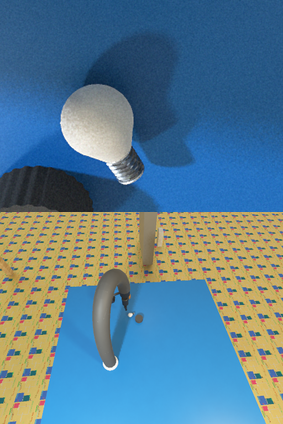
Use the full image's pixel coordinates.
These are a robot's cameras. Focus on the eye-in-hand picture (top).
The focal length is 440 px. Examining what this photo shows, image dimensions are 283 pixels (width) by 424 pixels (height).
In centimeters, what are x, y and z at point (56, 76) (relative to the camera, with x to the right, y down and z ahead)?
(-3.7, -1.3, 18.7)

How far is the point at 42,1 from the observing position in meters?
0.170

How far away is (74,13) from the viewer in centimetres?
17.4

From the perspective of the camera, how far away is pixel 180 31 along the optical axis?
18.0cm

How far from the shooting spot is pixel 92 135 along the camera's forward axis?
0.168 meters

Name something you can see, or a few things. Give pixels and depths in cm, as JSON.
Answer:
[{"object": "bulb", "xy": [102, 130], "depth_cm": 16.8}]

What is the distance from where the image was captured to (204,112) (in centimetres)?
20.0

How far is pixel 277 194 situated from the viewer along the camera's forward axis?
0.227 meters

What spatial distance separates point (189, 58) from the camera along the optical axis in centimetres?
18.6

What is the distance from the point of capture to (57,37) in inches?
7.02

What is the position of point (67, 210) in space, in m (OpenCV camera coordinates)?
(-0.033, 0.047, 0.195)
